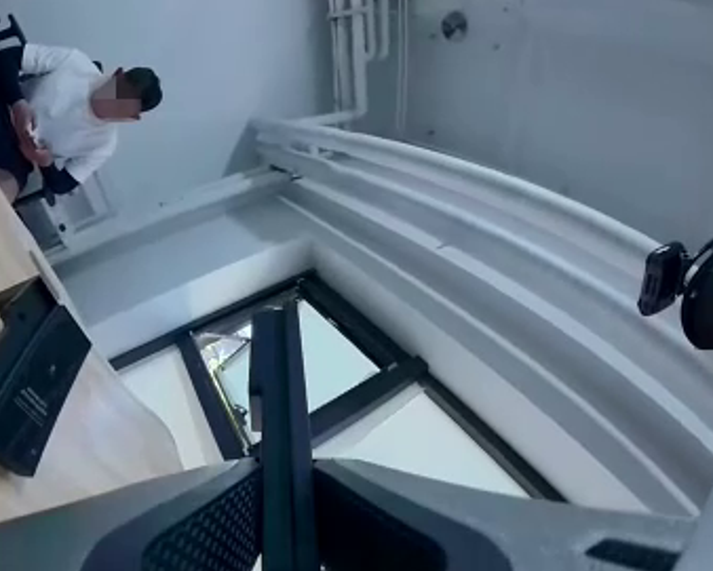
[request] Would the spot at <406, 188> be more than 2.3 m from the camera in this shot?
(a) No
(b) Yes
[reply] (a) No
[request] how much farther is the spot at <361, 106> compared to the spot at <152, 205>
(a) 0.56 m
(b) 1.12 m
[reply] (a) 0.56 m
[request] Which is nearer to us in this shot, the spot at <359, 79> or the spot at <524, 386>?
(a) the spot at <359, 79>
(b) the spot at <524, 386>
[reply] (b) the spot at <524, 386>
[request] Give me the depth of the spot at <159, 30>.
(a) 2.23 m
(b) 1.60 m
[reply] (b) 1.60 m
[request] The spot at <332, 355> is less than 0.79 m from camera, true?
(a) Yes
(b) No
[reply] (b) No
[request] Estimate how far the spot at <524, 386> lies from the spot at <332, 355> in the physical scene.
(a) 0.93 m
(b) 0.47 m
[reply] (a) 0.93 m
